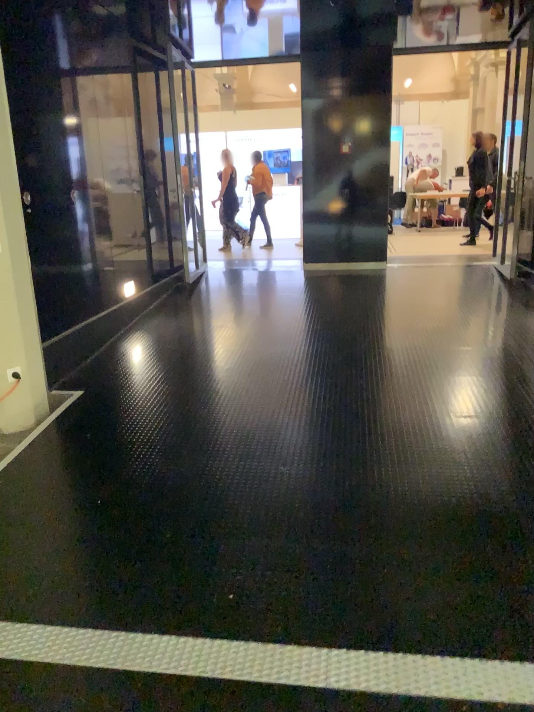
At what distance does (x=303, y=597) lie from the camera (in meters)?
2.17

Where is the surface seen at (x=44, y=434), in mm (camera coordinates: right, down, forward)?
(-1320, 472, 3494)

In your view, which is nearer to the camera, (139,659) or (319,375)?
(139,659)

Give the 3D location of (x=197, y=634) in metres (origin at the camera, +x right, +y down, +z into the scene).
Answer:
(-0.24, 0.96, 2.02)

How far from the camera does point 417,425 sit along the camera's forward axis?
3.44 m

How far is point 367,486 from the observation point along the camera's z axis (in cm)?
286

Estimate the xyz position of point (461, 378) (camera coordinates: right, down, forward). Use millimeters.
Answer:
(1342, 169, 4102)

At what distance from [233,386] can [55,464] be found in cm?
137

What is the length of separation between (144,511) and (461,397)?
2149mm

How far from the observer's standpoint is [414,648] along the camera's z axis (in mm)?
1943

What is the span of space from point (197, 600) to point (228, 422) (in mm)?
1488

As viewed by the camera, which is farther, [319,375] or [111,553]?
[319,375]

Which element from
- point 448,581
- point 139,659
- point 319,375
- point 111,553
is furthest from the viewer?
point 319,375

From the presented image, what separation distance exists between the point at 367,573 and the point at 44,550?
133 centimetres

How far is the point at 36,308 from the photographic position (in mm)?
4727

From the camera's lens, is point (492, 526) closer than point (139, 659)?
No

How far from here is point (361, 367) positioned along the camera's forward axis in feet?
14.3

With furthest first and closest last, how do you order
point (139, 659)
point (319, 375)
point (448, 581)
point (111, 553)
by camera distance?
point (319, 375), point (111, 553), point (448, 581), point (139, 659)

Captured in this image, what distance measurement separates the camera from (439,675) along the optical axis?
1.82m

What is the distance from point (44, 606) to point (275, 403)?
1.95m

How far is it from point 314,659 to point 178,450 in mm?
1585

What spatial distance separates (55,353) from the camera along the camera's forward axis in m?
4.67

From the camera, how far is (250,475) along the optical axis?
2.99 metres
